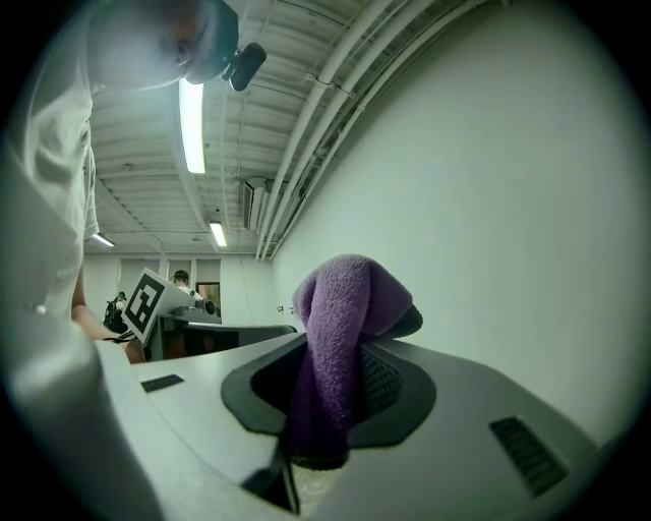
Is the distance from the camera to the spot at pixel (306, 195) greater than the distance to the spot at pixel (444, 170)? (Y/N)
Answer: Y
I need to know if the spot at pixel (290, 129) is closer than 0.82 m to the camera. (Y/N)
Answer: N
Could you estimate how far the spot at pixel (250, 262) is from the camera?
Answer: approximately 4.05 m
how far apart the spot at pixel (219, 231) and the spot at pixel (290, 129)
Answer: approximately 2.08 m
